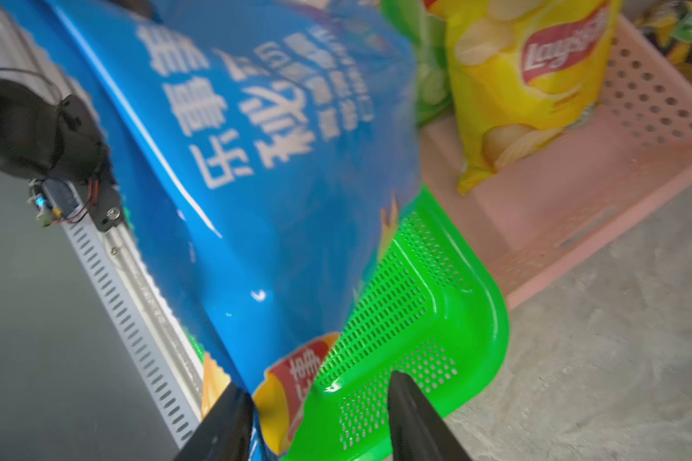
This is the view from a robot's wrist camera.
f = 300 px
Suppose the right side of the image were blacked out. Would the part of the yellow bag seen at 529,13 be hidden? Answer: Yes
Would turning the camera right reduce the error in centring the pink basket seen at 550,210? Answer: Yes
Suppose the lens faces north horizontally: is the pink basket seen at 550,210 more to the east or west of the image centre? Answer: East
